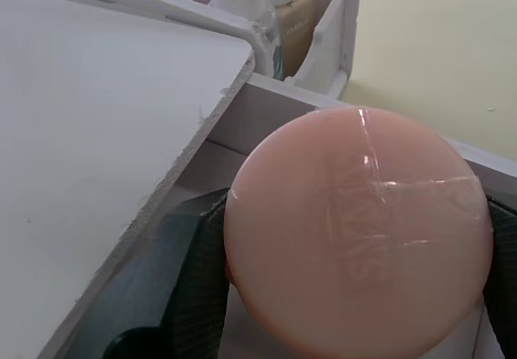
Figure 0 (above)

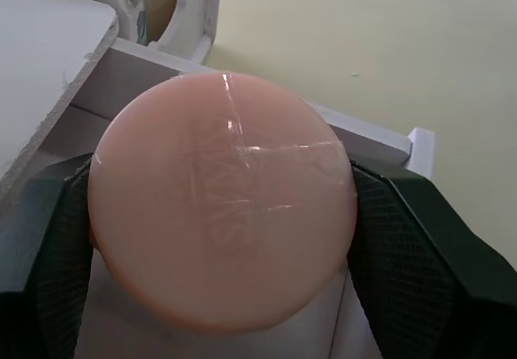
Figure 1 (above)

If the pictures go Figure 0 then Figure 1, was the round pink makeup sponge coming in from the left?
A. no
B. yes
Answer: A.
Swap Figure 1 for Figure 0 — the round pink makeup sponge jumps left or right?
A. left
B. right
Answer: B.
